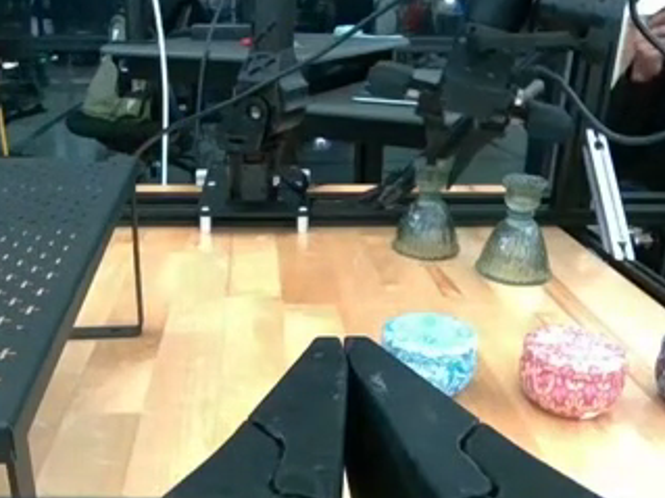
Does the spot at (21, 286) fall at a range of less than 60 cm from the camera? Answer yes or no.
yes
How far is the spot at (455, 211) to the spot at (119, 121), in cm? No need to be exact.
Roughly 113 cm.
What is the distance between the camera and the spot at (455, 211), in cm? No need to be exact.
About 80 cm.
Which would the camera see as farther away: the spot at (634, 198) or the spot at (165, 396)?
The spot at (634, 198) is the more distant one.
Give an estimate of the distance between the spot at (165, 396) and the spot at (21, 286). Give it in cm. No need to be exact.
Somewhere around 19 cm.
